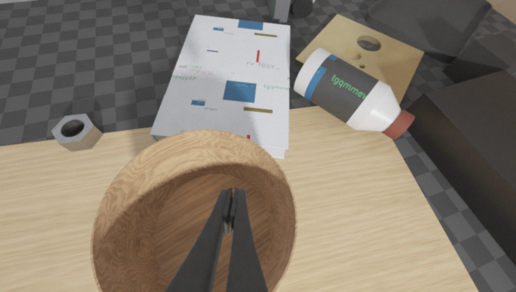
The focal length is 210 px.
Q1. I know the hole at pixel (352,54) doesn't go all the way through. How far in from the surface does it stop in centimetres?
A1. 0.5

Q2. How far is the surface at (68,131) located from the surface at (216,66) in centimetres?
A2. 16.7

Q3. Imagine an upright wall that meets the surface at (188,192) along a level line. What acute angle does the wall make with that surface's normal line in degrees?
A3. 0

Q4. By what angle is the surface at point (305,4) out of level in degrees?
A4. 90

